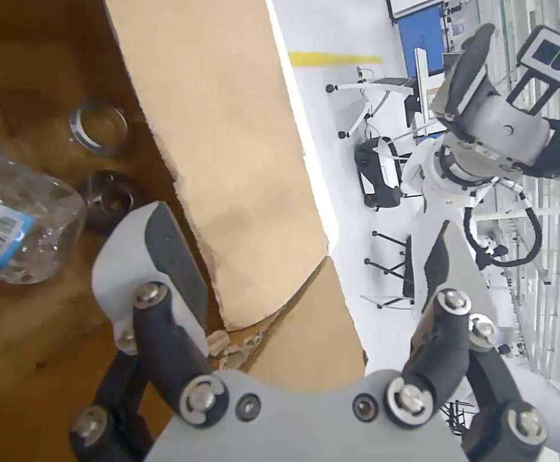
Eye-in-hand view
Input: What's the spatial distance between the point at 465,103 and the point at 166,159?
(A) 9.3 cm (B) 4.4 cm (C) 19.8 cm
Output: C
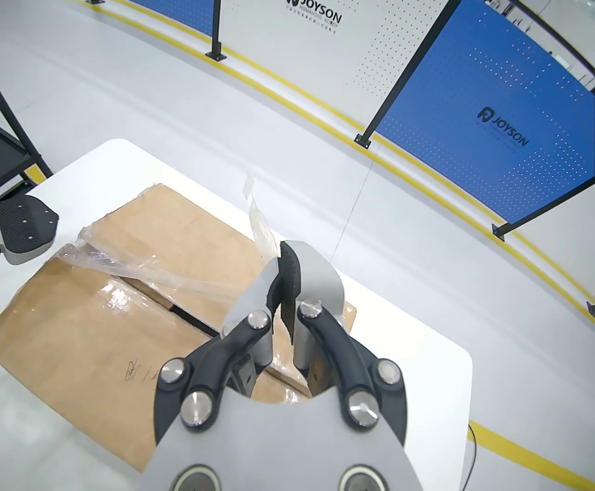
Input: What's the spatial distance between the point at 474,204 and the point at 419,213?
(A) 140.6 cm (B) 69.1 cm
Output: B
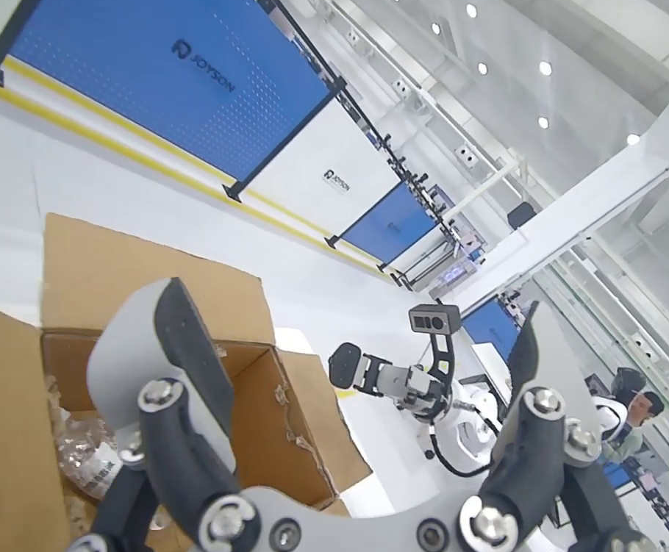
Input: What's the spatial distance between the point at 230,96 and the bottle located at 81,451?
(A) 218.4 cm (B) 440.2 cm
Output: A
